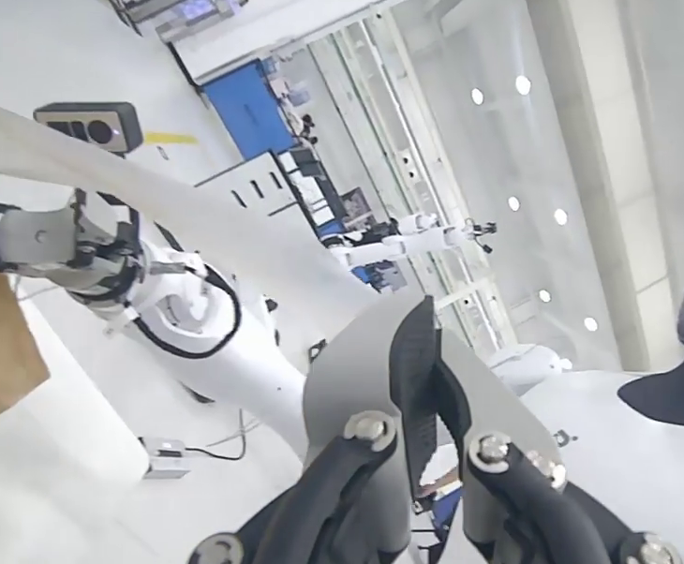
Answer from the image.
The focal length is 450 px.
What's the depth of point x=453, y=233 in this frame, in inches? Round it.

about 82 in

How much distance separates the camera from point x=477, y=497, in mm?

about 79 mm

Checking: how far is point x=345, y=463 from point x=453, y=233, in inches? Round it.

about 82 in

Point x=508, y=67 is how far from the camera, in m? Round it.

about 6.85 m

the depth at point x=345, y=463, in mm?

about 83 mm

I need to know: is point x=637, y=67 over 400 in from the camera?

no

